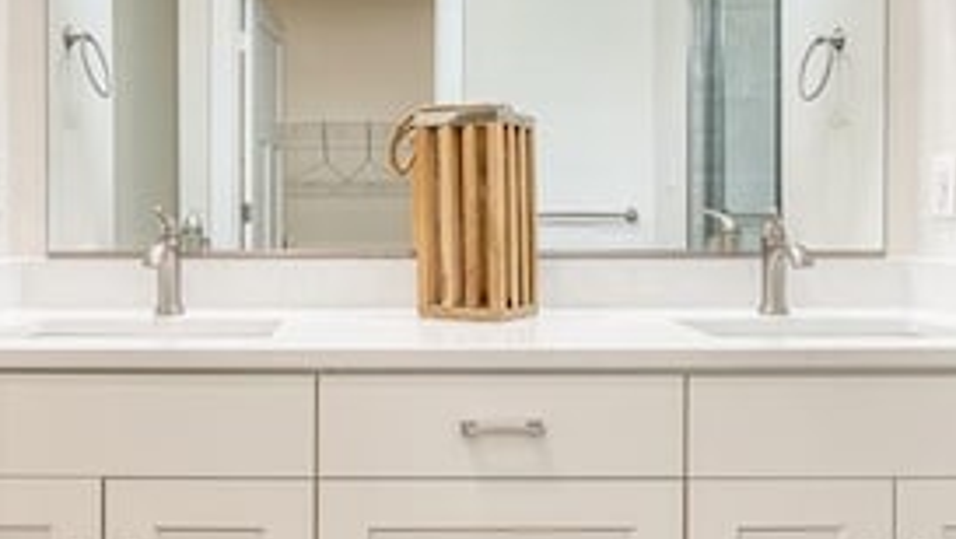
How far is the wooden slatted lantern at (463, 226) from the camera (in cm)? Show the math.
Edge pixels: (463, 103), (463, 320)
Real span ≈ 39.4 cm
Span in the image = 320 - 103 = 217 px
Focal length ≈ 1250 px
Depth = focal length × real span / span in the image = 1250 × 39.4 / 217 = 227.0 cm
